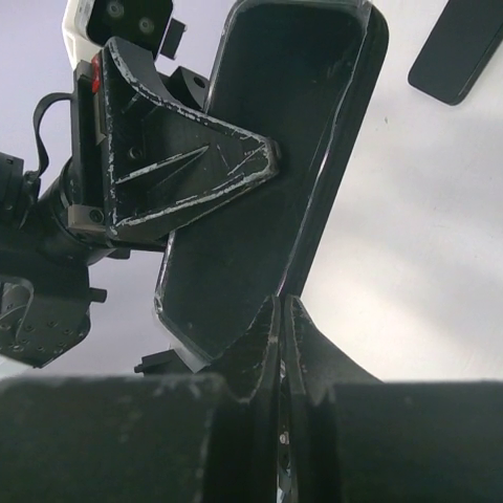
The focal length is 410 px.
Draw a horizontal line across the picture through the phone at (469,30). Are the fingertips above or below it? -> below
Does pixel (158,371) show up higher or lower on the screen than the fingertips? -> lower
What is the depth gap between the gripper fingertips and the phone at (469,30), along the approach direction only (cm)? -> 27.8 cm
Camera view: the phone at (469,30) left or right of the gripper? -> right
